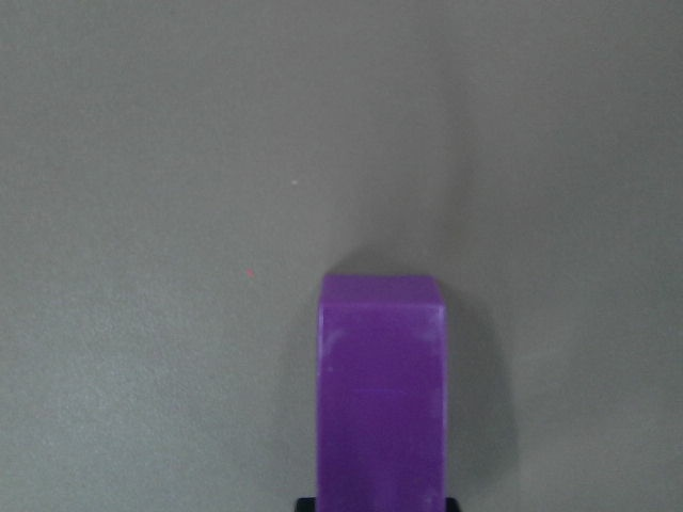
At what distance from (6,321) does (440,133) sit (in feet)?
0.45

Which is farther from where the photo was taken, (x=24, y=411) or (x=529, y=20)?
(x=24, y=411)

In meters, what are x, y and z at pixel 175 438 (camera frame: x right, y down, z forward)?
(-0.054, 0.058, 0.160)

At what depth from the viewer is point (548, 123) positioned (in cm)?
12.6

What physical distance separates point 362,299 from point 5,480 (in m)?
0.14

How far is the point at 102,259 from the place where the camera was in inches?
5.54

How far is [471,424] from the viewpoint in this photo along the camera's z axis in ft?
0.51

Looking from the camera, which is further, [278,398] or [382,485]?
[278,398]

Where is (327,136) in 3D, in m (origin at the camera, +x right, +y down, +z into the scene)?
(-0.004, -0.032, 0.128)

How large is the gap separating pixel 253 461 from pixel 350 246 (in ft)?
0.26

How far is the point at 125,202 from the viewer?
0.443ft

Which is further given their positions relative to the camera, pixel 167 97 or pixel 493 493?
pixel 493 493

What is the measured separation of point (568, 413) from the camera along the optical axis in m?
0.15

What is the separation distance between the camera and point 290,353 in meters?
0.15

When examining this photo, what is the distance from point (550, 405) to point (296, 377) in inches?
3.08

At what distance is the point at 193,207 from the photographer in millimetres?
135

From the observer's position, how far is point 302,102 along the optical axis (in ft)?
0.41

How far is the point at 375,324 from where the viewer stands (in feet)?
0.39

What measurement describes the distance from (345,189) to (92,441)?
0.12m

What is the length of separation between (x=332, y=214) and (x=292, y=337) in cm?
3.9

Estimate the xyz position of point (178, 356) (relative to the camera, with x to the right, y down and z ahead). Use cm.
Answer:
(-4.9, 3.0, 15.0)
